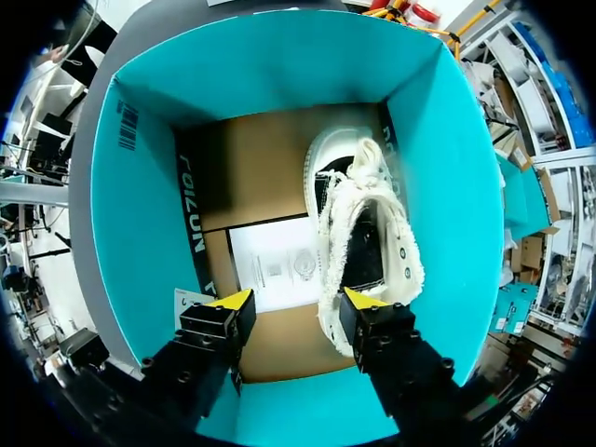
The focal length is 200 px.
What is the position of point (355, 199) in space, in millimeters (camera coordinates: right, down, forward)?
(41, -16, 143)

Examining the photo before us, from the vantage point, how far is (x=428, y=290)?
0.598 ft

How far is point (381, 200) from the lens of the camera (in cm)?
14.8

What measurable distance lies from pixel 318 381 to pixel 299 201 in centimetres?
26.5

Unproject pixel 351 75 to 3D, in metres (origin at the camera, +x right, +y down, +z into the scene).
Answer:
(0.053, -0.151, 0.157)

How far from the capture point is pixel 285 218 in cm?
22.9

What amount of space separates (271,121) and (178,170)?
126 mm

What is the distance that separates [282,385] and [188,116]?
0.39 m

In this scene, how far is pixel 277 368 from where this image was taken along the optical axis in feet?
0.76

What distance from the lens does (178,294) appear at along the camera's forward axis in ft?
0.48

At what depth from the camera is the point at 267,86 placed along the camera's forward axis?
162 mm

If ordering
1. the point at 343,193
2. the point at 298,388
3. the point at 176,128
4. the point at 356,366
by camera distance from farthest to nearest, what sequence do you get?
the point at 356,366
the point at 298,388
the point at 176,128
the point at 343,193

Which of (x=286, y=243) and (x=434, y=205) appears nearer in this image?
(x=434, y=205)

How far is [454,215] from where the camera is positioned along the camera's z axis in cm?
14.2

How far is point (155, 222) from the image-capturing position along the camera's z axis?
5.32 inches

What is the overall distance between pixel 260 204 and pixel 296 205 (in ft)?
0.14

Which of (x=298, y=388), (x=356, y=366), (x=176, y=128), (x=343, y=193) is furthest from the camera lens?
(x=356, y=366)

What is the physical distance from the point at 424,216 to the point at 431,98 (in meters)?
0.13

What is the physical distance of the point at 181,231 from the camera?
0.17 meters

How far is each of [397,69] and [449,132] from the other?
0.279 ft

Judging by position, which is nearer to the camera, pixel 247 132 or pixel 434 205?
pixel 434 205

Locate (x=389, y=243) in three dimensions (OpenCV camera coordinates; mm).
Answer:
(80, 20, 162)

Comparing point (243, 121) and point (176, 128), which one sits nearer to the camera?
point (176, 128)
